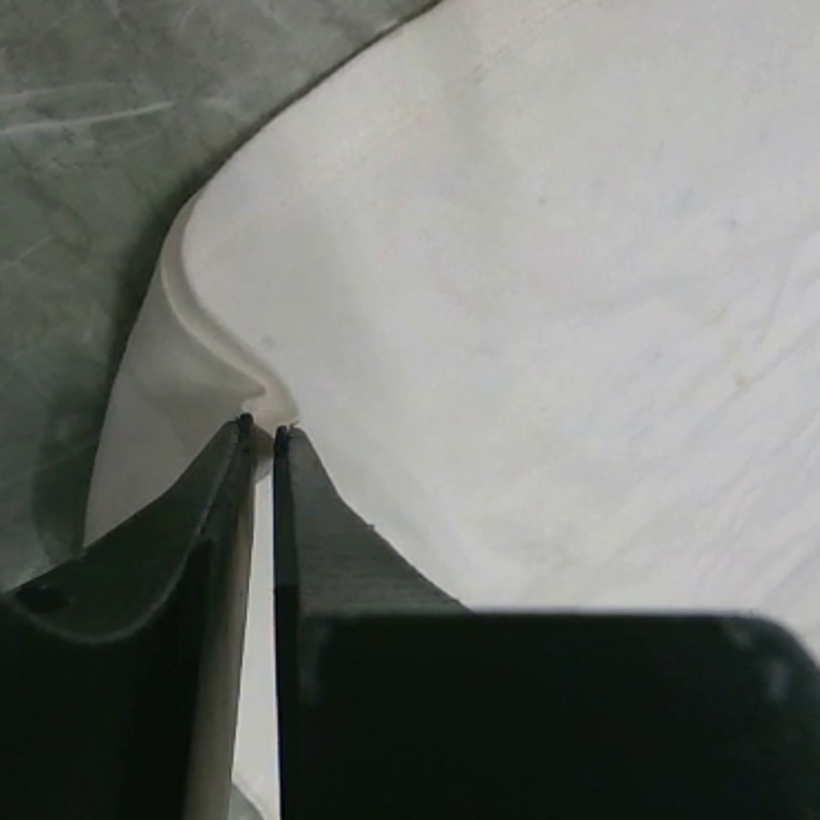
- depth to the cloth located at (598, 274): 26 cm.
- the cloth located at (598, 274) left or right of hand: Right.
